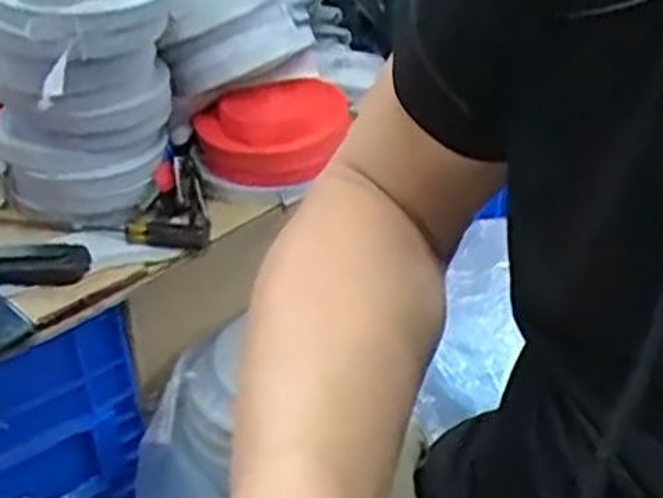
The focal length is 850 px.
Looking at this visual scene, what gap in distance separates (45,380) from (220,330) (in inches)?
9.21

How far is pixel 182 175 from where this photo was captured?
3.312 feet

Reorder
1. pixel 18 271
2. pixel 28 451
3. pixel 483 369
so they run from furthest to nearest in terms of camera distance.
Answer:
pixel 28 451 > pixel 18 271 > pixel 483 369

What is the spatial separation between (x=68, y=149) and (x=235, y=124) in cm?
21.0

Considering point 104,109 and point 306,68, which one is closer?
point 104,109

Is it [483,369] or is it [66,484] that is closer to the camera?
[483,369]

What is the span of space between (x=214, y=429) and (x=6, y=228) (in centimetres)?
35.1

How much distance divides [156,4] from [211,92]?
136mm

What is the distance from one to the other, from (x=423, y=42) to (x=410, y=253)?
9.0 cm

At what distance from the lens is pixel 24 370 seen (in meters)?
0.950

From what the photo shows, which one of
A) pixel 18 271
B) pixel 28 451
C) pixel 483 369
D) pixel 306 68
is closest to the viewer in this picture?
pixel 483 369

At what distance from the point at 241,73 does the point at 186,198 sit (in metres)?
0.190

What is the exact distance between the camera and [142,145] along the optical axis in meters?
0.996

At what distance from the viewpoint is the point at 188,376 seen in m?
1.060

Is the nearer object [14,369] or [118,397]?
[14,369]

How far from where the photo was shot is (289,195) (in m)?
1.035

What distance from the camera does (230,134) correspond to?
1028 mm

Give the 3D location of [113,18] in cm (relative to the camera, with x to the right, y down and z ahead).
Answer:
(-24.4, -25.8, 94.1)

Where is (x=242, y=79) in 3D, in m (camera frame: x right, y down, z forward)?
(-0.114, -0.217, 1.083)

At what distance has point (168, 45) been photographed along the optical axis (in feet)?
3.281

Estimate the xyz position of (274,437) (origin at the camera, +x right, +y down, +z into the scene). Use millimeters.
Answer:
(-19, 61, 274)

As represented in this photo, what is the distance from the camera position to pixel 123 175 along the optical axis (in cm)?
98.1

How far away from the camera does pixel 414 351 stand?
0.358 meters
